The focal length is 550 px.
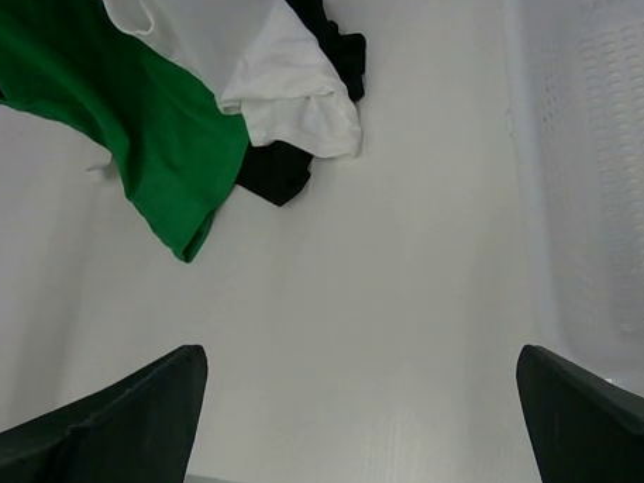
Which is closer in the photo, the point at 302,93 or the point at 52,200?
the point at 302,93

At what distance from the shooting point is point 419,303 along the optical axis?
0.459 meters

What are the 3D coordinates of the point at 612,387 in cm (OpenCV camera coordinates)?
(5.8, 2.9, 10.3)

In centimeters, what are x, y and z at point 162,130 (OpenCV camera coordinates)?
(-17.1, -11.9, 62.3)

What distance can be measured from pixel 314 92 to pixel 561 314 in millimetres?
328

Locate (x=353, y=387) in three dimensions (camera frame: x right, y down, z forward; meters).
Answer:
(0.027, 0.125, 0.462)

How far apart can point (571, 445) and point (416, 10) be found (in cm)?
53.3

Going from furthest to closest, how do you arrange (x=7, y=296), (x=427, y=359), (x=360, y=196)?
(x=7, y=296) → (x=360, y=196) → (x=427, y=359)

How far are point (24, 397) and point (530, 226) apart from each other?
610 millimetres

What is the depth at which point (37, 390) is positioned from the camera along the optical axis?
25.72 inches

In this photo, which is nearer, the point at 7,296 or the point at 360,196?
the point at 360,196

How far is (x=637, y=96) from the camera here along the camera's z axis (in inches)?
16.50

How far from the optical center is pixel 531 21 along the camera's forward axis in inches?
15.59

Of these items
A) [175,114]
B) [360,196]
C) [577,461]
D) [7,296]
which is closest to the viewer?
[577,461]

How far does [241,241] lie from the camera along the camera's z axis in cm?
57.4

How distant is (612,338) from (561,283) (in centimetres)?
9.0

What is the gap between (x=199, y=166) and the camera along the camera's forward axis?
23.64 inches

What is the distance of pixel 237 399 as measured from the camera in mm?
515

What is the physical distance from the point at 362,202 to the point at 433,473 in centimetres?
24.7

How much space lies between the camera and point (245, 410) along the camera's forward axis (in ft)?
1.663

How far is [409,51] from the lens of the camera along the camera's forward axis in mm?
549

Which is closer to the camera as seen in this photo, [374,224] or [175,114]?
[374,224]

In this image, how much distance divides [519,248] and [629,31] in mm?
198
